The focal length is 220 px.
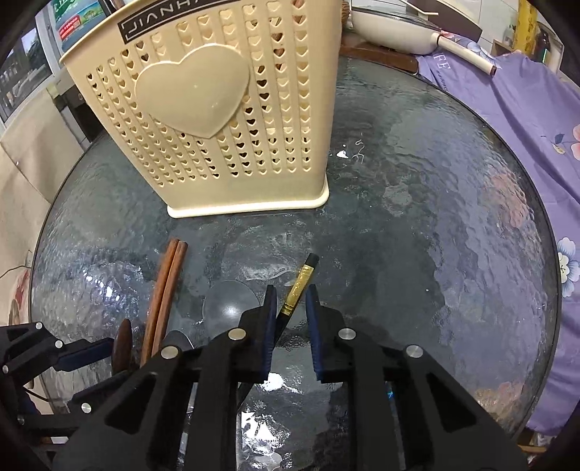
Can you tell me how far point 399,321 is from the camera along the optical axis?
0.12 meters

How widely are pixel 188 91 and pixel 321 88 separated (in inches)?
2.39

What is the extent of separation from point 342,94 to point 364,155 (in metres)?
0.14

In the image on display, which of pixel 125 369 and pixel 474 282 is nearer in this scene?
pixel 125 369

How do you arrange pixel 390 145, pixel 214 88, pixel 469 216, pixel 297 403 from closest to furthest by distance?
pixel 214 88 → pixel 297 403 → pixel 469 216 → pixel 390 145

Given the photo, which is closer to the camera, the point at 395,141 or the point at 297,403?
the point at 297,403

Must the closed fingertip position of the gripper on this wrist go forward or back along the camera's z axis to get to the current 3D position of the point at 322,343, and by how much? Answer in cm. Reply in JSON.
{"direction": "back", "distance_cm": 5.2}

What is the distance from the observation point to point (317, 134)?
10.9cm

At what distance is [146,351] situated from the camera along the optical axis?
0.11 meters

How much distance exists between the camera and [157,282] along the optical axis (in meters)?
0.14

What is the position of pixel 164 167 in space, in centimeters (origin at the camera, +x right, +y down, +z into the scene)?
(-8.2, -4.4, 12.5)

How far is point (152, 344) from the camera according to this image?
0.12 meters

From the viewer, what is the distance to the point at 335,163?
18.8cm

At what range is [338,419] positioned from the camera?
0.303ft

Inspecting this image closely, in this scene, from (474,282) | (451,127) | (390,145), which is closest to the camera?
(474,282)

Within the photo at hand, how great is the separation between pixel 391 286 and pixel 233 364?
10.8 centimetres

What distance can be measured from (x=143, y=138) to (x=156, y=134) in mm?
10

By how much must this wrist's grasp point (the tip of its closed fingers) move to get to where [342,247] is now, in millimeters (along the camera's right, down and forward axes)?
(35, -27, 19)

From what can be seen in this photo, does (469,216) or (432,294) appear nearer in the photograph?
(432,294)

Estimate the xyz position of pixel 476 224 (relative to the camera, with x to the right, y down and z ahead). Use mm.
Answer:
(166, -8, 146)

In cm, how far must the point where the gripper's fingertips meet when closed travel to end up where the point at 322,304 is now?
2.0

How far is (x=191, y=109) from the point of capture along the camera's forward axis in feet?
0.29

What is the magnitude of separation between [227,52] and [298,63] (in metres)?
0.03

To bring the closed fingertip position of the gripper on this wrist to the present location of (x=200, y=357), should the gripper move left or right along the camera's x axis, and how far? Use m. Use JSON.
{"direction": "left", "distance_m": 0.033}

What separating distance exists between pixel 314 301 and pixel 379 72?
17.08 inches

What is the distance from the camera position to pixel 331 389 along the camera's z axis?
10.3 cm

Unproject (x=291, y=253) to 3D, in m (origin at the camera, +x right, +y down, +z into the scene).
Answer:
(0.002, 0.013, 0.149)
